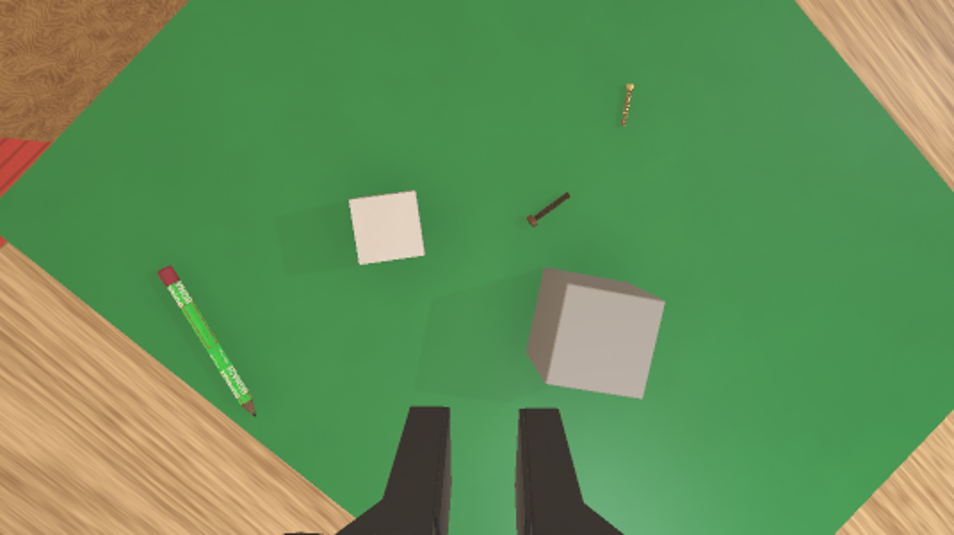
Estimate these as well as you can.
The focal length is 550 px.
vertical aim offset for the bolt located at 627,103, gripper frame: 1.0 cm up.
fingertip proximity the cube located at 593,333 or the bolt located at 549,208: The cube.
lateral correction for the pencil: 16.0 cm to the left.
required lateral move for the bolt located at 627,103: Right.
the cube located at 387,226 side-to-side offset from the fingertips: 5.4 cm to the left.
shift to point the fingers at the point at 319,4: 9.5 cm to the left, 6.5 cm up.
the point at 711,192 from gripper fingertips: 28.0 cm.
